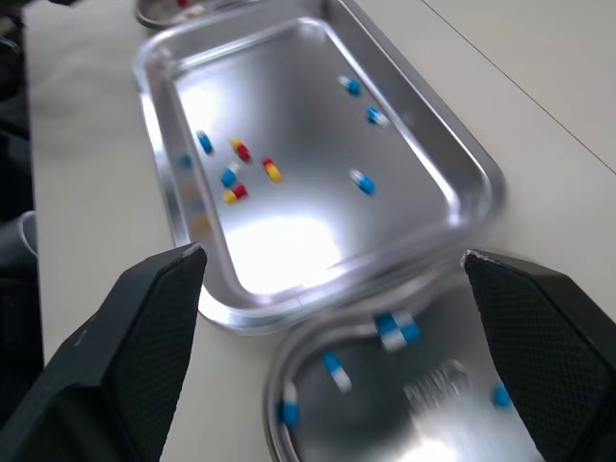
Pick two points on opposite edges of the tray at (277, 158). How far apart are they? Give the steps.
True span ≈ 20.4 cm
Edges: (166, 199), (439, 100)
Span in the image = √((439 − 166)² + (199 − 100)²) = 290 px
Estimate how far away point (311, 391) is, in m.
0.20
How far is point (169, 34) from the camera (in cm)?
34.3
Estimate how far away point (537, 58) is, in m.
0.31
